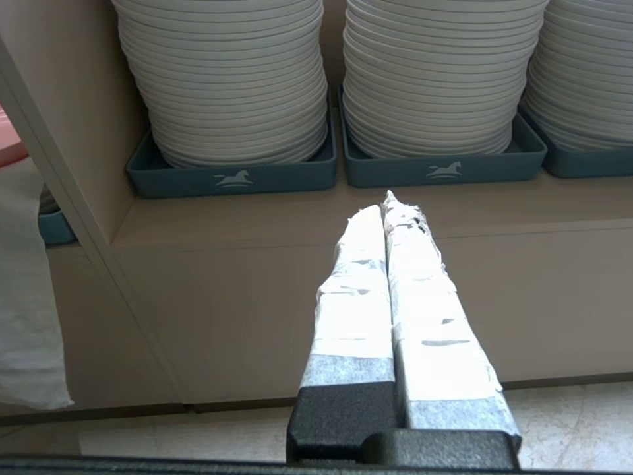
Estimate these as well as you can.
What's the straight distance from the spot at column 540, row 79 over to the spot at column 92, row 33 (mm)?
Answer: 530 mm
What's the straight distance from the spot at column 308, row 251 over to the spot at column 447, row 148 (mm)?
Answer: 210 mm
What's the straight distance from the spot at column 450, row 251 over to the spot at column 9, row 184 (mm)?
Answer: 481 mm
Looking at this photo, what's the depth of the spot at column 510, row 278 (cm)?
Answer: 51.8 cm
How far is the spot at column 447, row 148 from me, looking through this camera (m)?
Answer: 0.504 m
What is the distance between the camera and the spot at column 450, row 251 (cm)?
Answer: 48.8 cm
